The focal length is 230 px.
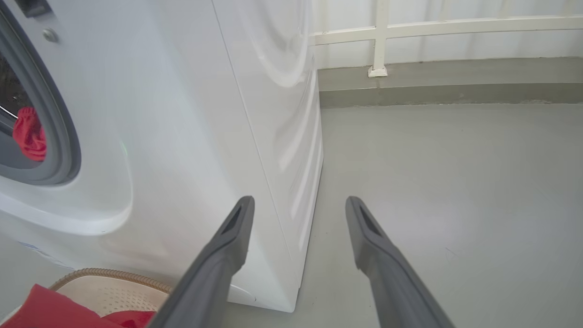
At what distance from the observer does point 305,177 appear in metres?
0.46

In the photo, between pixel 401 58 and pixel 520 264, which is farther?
pixel 401 58

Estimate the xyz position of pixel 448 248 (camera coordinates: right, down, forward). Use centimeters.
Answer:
(33.2, 17.7, 46.3)

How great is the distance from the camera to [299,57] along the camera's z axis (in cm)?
39.0

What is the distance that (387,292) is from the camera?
6.3 cm

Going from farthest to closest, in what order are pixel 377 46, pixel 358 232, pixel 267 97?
pixel 377 46 > pixel 267 97 > pixel 358 232

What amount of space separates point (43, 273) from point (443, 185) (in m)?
1.10

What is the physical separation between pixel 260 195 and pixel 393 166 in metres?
0.57

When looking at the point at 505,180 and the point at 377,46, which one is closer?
the point at 505,180

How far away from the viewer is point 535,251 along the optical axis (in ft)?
1.40

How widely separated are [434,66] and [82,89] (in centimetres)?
124.1

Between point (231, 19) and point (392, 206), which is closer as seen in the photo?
point (231, 19)

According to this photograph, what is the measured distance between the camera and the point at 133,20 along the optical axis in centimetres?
11.8

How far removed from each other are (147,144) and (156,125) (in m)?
0.02

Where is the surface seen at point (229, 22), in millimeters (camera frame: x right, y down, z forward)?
(-45, -103, 175)

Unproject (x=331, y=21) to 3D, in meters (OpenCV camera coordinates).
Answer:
(0.173, -0.619, 1.049)

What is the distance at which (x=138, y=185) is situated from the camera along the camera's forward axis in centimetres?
20.8

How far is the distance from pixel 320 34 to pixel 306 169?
2.573 feet

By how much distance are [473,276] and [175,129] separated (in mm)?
550

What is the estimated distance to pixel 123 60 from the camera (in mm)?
132

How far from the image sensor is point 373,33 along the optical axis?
0.96m

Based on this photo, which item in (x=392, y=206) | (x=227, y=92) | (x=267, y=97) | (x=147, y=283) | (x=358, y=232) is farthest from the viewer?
(x=392, y=206)

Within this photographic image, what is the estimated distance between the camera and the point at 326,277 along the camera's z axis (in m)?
0.45
